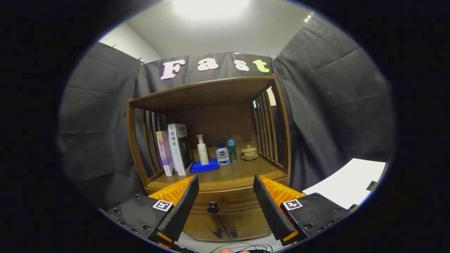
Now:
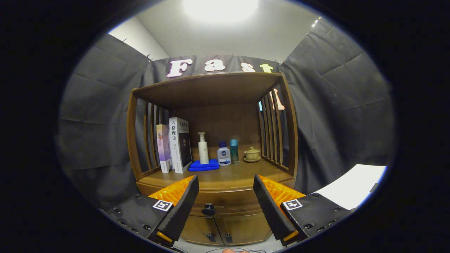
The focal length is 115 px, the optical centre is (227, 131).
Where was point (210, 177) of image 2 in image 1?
[211, 178]
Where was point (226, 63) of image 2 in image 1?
[219, 61]
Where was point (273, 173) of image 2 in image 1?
[270, 170]
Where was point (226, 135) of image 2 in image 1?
[223, 134]
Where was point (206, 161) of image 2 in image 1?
[207, 162]
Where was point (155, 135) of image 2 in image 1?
[155, 141]
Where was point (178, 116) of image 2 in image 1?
[176, 121]
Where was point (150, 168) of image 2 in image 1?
[155, 173]
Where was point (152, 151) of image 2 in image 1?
[154, 156]
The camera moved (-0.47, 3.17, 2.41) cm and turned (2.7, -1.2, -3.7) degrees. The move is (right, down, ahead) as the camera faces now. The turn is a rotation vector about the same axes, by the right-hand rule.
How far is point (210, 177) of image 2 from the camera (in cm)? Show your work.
In image 1: (211, 178)
Lens distortion: too large to triangulate
Estimated depth ~ 38.3 cm
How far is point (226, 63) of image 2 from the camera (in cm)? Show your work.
In image 1: (219, 61)
Lens distortion: too large to triangulate
Estimated depth ~ 124.9 cm
